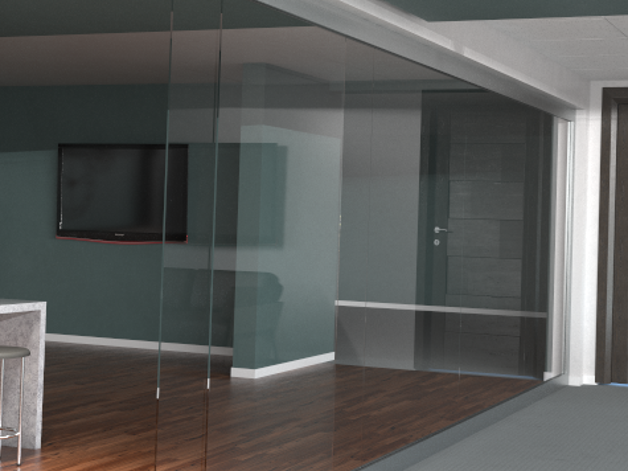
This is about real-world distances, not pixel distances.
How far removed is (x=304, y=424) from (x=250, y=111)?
1.24 meters

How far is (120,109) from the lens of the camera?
10123mm

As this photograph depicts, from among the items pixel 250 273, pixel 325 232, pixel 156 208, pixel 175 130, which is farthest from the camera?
pixel 156 208

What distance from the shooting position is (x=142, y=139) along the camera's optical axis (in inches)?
395

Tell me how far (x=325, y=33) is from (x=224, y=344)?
134 centimetres

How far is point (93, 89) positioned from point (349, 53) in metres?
5.89

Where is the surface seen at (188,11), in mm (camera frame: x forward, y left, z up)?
(3666, 390, 699)

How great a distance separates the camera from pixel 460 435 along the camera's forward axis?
20.1ft

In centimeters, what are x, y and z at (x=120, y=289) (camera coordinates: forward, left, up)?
(1012, 162, -45)

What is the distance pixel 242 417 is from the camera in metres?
4.06

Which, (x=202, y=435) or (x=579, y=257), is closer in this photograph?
(x=202, y=435)

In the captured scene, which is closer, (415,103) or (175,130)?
(175,130)

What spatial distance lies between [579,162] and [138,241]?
3.79 m

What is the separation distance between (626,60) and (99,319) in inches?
202

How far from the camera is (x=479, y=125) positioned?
6314mm

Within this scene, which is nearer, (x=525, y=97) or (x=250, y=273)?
(x=250, y=273)

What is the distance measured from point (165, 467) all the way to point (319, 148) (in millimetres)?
1431

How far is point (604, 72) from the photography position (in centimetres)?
784

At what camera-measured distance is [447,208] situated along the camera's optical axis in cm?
589

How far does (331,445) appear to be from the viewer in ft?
15.5

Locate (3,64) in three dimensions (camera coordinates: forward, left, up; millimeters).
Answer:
(9010, 2336, 1297)

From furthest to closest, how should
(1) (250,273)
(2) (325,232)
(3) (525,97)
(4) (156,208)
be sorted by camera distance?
(4) (156,208) → (3) (525,97) → (2) (325,232) → (1) (250,273)

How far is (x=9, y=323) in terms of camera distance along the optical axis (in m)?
5.82
